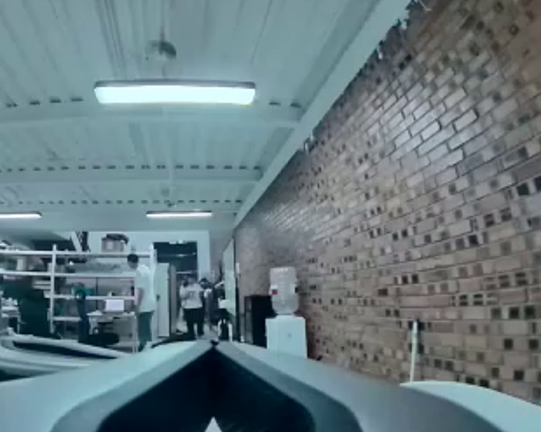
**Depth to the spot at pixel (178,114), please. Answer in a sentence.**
The spot at pixel (178,114) appears at a camera distance of 2.253 meters.

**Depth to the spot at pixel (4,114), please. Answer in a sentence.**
The spot at pixel (4,114) appears at a camera distance of 1.712 meters.

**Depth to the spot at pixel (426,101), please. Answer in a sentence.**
The spot at pixel (426,101) appears at a camera distance of 1.210 meters.

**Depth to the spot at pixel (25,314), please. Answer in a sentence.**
The spot at pixel (25,314) appears at a camera distance of 2.673 meters.

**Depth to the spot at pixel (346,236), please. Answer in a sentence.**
The spot at pixel (346,236) appears at a camera distance of 1.923 meters.

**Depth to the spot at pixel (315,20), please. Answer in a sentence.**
The spot at pixel (315,20) appears at a camera distance of 1.711 meters.

